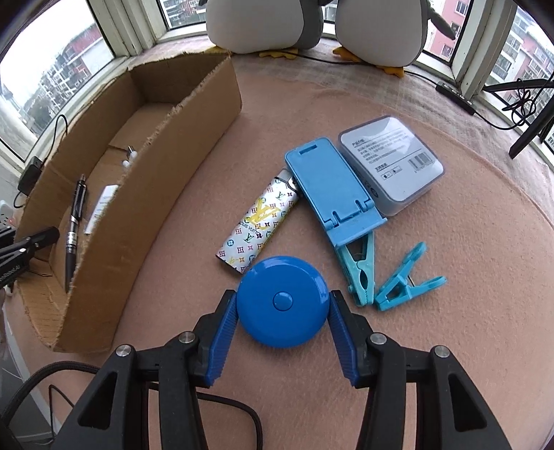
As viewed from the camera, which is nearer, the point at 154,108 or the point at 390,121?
the point at 390,121

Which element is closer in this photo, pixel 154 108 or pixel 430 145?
pixel 430 145

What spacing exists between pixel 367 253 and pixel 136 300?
17.0 cm

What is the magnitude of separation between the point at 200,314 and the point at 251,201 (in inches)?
3.42

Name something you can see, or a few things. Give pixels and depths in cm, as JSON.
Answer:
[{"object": "blue phone stand", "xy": [335, 193], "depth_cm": 13.8}, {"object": "grey lidded box", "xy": [392, 164], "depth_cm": 13.8}, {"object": "patterned lighter", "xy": [257, 227], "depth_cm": 14.3}, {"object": "blue round case", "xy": [282, 301], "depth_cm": 10.8}]

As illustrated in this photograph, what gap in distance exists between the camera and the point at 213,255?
14.8 cm

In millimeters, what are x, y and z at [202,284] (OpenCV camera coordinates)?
(-51, 40, 141)

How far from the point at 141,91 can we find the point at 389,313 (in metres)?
0.356

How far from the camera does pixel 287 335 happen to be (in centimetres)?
10.4

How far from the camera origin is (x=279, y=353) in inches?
4.77

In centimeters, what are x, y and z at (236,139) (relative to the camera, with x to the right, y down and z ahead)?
(-3.6, -7.6, 18.6)

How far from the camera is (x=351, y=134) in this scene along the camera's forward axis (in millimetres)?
150

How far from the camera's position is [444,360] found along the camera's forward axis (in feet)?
0.173

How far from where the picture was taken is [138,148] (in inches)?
7.57

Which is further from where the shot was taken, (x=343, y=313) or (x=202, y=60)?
(x=202, y=60)

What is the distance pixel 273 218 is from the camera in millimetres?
145

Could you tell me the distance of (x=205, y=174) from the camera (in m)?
0.175

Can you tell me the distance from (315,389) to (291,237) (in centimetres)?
10.3
